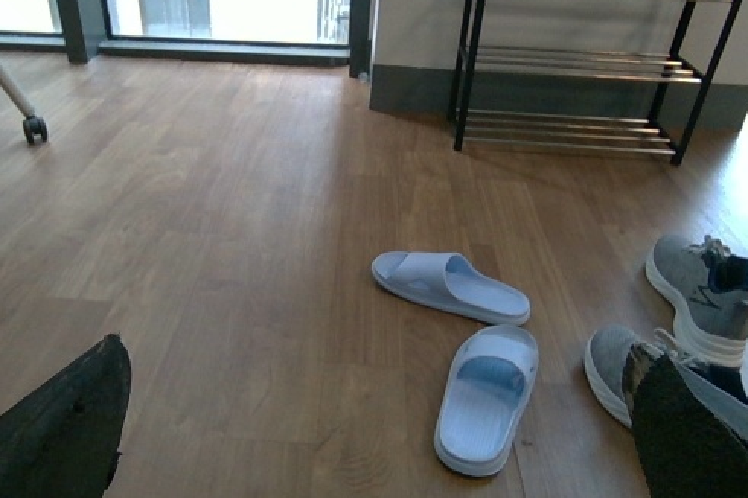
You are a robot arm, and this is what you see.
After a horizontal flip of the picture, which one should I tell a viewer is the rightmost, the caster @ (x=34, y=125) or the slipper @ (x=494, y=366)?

the caster

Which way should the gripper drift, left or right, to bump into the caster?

left

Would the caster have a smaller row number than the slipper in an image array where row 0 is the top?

yes

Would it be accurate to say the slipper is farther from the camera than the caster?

no

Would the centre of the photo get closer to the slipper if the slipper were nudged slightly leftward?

yes

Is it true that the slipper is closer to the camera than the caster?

yes

